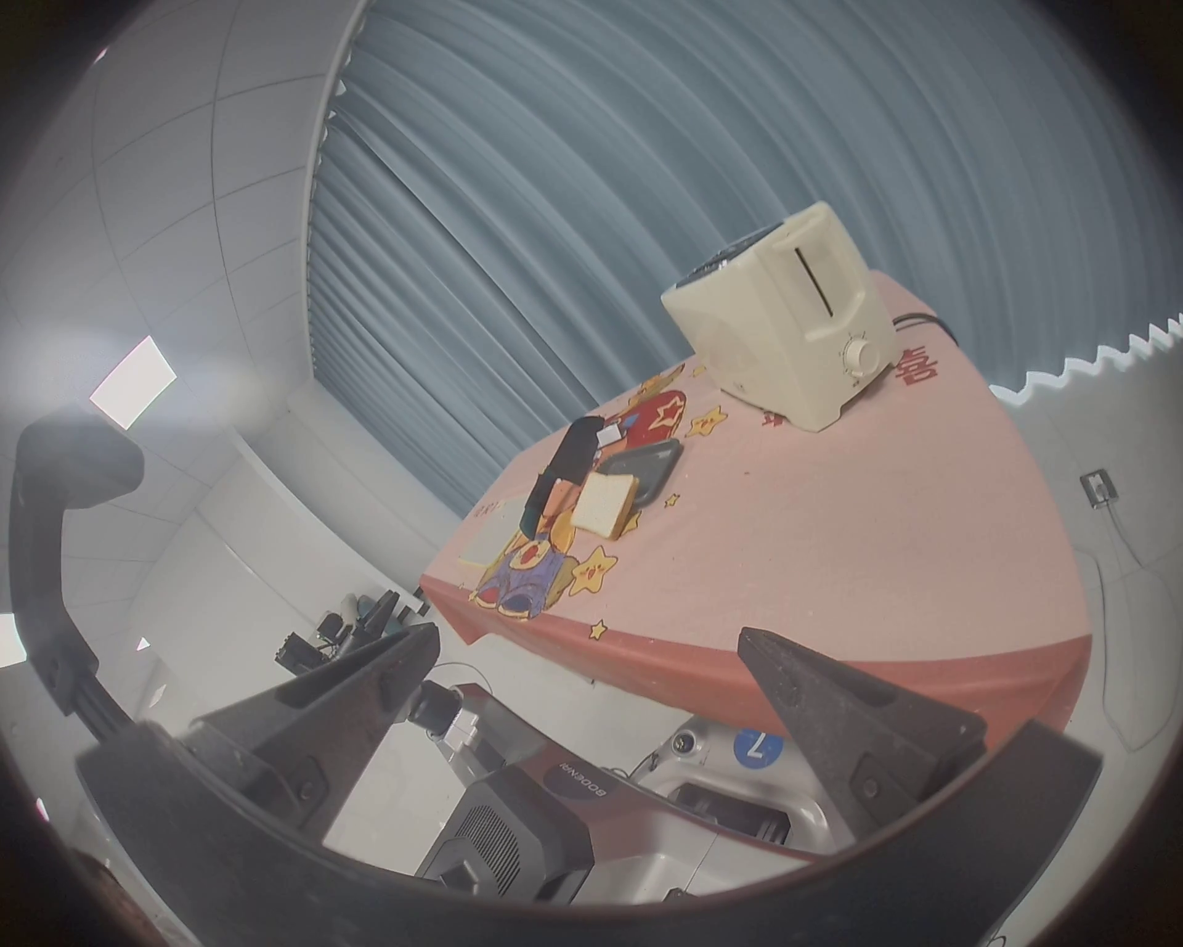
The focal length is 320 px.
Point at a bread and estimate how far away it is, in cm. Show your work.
Pixel: (606, 505)
Edges: (592, 533), (615, 474)
Span in the image = sqrt((615 - 592)**2 + (533 - 474)**2) = 63 px
Real span ~ 7.6 cm
Depth = focal length * real span / span in the image = 320 * 7.6 / 63 = 38.6 cm
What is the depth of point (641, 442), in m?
0.503
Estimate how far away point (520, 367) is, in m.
1.560
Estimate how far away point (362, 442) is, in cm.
338.4
